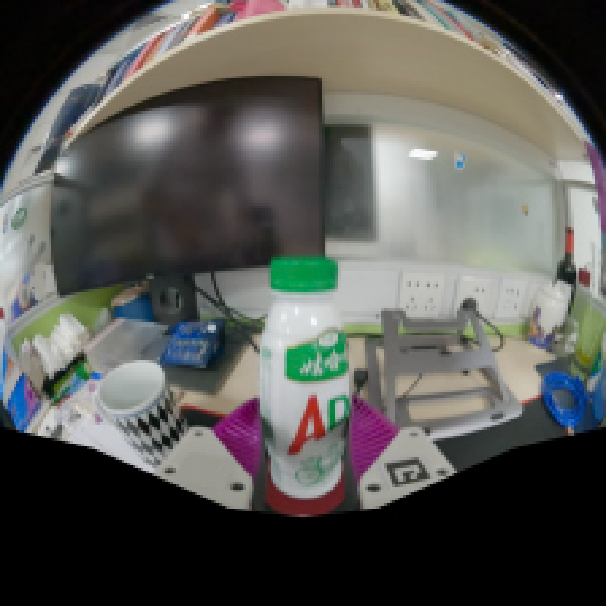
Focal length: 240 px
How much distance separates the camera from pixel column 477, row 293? Close to 370 millimetres.
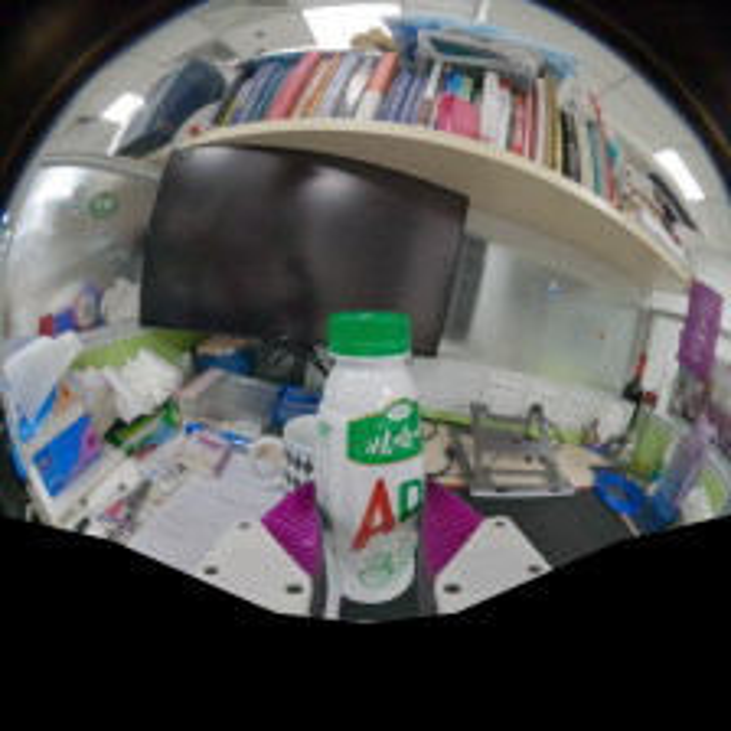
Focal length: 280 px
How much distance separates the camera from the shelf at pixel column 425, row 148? Close to 301 millimetres.
